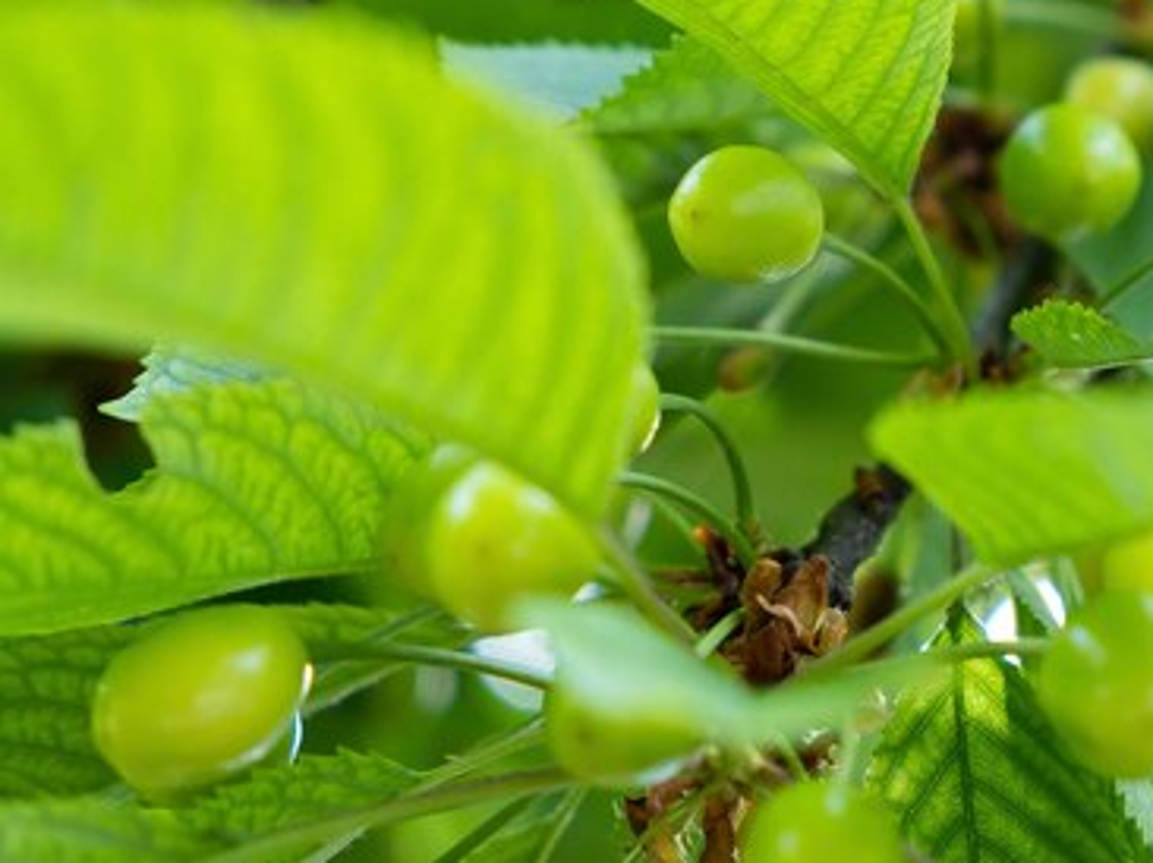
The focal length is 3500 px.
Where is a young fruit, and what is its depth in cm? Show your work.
Position in the image: (200, 700)
Endpoints: (99, 751), (304, 647)
Apparent span = √((304 - 99)² + (751 - 647)²) = 230 px
Actual span ≈ 1.6 cm
Depth = focal length · actual span / apparent span = 3500 · 1.6 / 230 = 24.3 cm
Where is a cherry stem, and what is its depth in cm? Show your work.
Position in the image: (785, 344)
Endpoints: (653, 329), (927, 360)
Apparent span = √((927 - 653)² + (360 - 329)²) = 276 px
Actual span ≈ 2.2 cm
Depth = focal length · actual span / apparent span = 3500 · 2.2 / 276 = 27.9 cm
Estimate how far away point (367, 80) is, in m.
0.196
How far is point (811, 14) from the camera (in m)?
0.256
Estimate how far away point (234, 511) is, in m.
0.248
